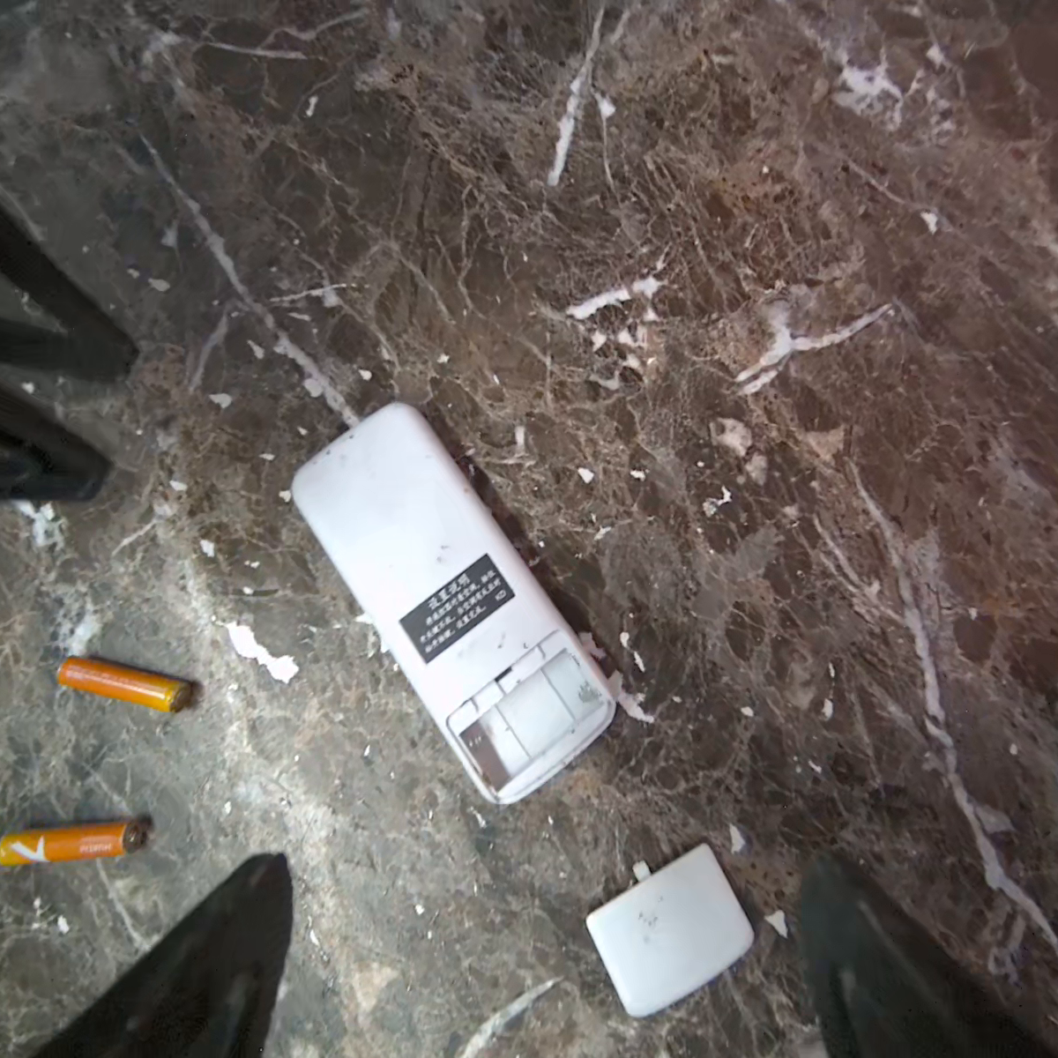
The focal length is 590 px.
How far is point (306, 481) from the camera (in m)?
0.21
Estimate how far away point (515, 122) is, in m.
0.25
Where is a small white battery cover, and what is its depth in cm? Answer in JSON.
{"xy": [674, 931], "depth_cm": 19.9}
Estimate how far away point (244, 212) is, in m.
0.25
